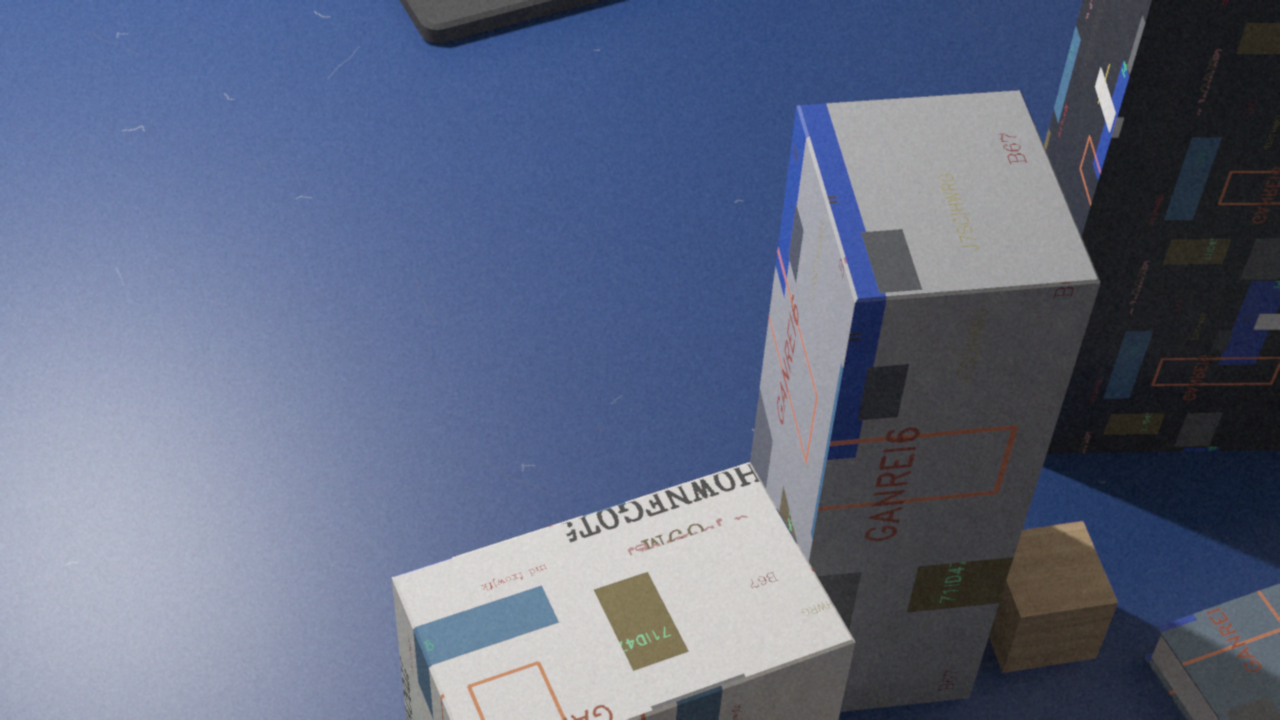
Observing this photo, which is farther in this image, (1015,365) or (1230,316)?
(1230,316)

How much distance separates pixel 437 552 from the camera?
70.1cm

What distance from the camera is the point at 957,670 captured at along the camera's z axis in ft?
2.14

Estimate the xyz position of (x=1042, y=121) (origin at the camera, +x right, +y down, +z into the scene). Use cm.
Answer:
(18.3, -10.9, 87.1)

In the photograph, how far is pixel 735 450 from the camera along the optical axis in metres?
0.74

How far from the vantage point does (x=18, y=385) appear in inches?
29.36

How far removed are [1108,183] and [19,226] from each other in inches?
17.66

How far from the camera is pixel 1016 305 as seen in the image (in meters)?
0.51

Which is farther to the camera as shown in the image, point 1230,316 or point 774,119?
point 774,119

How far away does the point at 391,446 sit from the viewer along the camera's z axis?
2.404ft

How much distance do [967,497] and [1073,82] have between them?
0.17 m

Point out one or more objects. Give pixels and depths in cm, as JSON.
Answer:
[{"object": "block", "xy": [1052, 600], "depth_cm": 65.5}]

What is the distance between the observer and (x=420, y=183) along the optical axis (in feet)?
2.72

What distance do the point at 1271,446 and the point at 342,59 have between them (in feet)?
1.45

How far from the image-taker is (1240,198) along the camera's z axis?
0.64 meters

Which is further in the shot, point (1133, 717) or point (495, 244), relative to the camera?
point (495, 244)

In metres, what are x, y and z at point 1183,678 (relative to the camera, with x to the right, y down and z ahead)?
(0.189, 0.111, 0.664)

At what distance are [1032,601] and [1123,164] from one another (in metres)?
0.15
